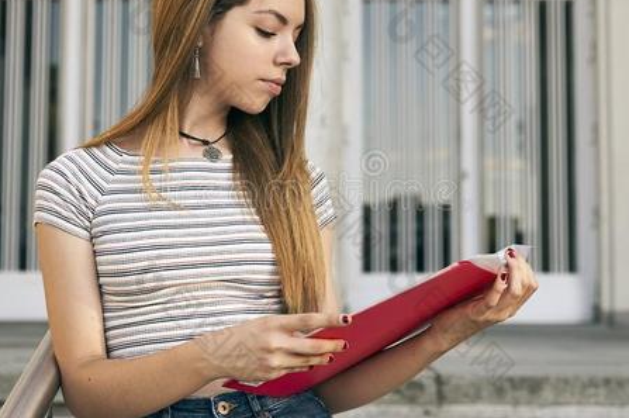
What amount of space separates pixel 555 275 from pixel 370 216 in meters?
1.41

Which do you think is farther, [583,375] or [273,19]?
[583,375]

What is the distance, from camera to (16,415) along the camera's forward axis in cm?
142

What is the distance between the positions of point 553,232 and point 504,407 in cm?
339

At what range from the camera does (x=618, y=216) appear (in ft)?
22.7

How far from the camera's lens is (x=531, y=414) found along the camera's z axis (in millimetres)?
3945

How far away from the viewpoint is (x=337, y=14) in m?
4.69

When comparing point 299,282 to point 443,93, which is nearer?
point 299,282

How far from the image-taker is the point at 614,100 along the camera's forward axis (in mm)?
6904

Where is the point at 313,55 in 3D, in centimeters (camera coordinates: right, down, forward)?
(0, -25, 162)

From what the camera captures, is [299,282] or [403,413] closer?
[299,282]

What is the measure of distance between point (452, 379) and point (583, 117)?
367 cm

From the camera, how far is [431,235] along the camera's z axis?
279 inches

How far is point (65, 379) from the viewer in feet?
4.65

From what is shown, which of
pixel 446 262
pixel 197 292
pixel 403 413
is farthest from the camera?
pixel 446 262

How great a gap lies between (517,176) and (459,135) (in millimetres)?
518

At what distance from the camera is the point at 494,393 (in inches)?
156

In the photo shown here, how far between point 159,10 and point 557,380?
116 inches

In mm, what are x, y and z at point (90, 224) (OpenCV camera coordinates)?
(-326, 22, 1426)

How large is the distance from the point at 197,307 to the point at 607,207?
596cm

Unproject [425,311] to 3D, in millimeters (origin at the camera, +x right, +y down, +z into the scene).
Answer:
(155, 143, 1365)

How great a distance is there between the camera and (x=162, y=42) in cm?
150

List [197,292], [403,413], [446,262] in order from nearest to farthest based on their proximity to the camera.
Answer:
[197,292] < [403,413] < [446,262]
